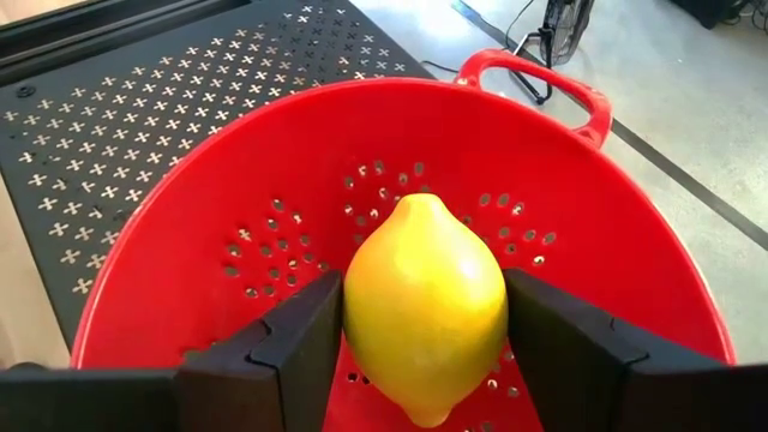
Horizontal move in the image needed to bring the red colander to the lemon: right.
Looking at the image, the red colander is positioned relative to the lemon in this vertical direction: up.
